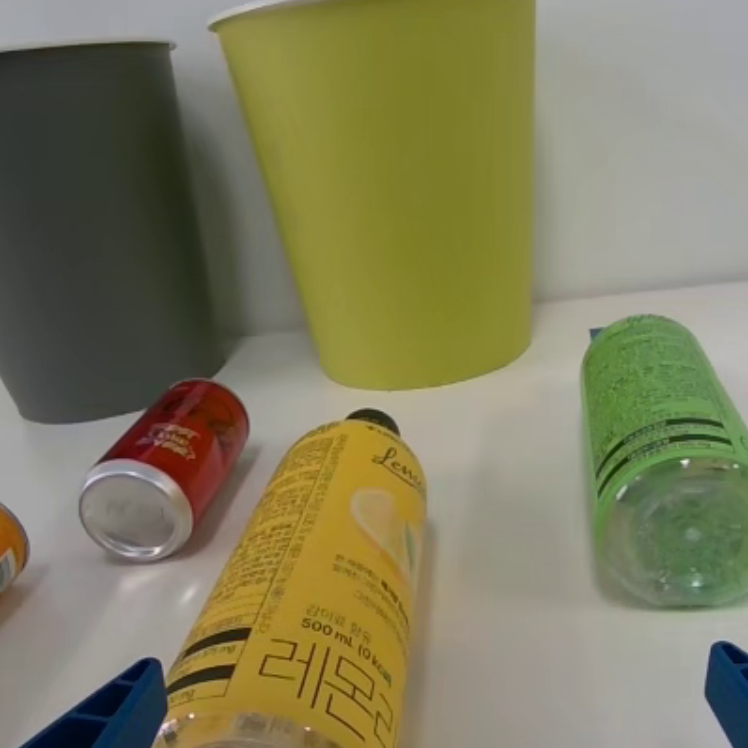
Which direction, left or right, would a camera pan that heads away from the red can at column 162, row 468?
right
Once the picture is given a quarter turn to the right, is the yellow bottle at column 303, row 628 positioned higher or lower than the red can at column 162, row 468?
lower
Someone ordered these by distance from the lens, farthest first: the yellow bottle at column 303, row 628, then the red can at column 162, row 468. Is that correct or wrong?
wrong
